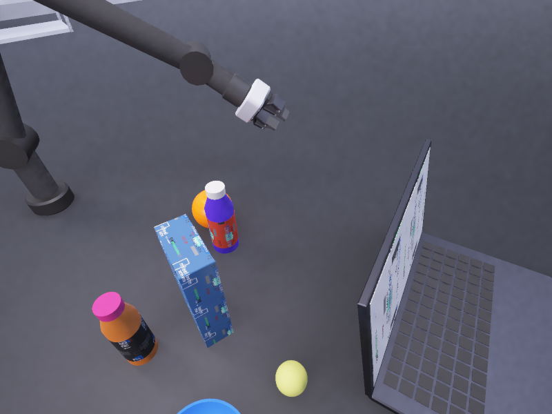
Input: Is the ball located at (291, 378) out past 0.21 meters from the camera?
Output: Yes
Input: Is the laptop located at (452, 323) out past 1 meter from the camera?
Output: No
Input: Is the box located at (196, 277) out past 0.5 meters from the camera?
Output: No
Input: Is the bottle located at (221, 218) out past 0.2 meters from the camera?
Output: Yes
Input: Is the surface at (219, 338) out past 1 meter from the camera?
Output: No
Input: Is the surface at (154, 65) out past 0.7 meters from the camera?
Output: Yes
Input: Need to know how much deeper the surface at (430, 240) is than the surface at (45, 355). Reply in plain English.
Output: 0.122 meters behind.
